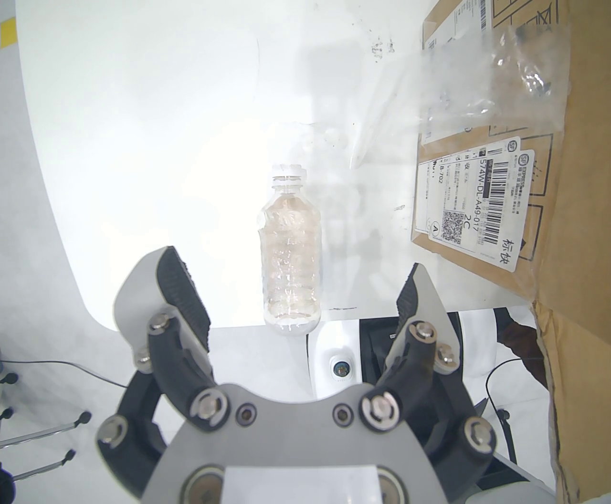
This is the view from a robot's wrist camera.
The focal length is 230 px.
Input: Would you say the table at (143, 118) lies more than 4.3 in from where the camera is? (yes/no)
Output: yes
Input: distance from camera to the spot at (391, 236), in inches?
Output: 11.2 in.
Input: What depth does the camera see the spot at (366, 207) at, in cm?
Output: Around 27.3 cm.
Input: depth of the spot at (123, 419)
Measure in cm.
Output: 6.4 cm from the camera.
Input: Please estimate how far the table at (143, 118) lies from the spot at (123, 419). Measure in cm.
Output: I get 29.2 cm.
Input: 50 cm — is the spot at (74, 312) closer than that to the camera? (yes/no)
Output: no
